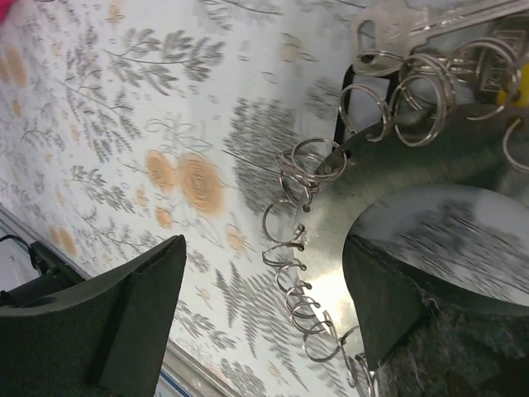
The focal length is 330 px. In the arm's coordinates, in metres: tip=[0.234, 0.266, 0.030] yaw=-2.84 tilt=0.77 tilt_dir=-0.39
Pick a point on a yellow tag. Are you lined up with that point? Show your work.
Yellow tag: at (500, 97)
Spot straight below the gripper: (291, 225)
Error right in the picture ≈ 0.074 m
Error up in the picture ≈ 0.067 m
Picture right, in the arm's axes = (cos(yaw), sin(yaw)) = (cos(-2.84), sin(-2.84)) = (-0.955, -0.297)
Picture up, in the arm's axes = (-sin(yaw), cos(yaw)) = (0.297, -0.955)
Move = error right * picture right + error up * picture up = 0.074 * (-0.955, -0.297) + 0.067 * (0.297, -0.955) = (-0.051, -0.086) m
Target = tip + move = (0.234, 0.266) + (-0.051, -0.086) = (0.183, 0.180) m
Length of the move = sqrt((-0.051)^2 + (-0.086)^2) = 0.100 m
Lined up (within 0.02 m)? 0.100 >= 0.02, so no
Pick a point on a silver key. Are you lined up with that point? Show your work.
Silver key: at (405, 28)
Spot straight below the gripper: (291, 225)
Error right in the picture ≈ 0.042 m
Error up in the picture ≈ 0.088 m
Picture right, in the arm's axes = (cos(yaw), sin(yaw)) = (cos(-2.84), sin(-2.84)) = (-0.955, -0.297)
Picture up, in the arm's axes = (-sin(yaw), cos(yaw)) = (0.297, -0.955)
Move = error right * picture right + error up * picture up = 0.042 * (-0.955, -0.297) + 0.088 * (0.297, -0.955) = (-0.014, -0.097) m
Target = tip + move = (0.234, 0.266) + (-0.014, -0.097) = (0.220, 0.169) m
Length of the move = sqrt((-0.014)^2 + (-0.097)^2) = 0.098 m
Lined up (within 0.02 m)? 0.098 >= 0.02, so no
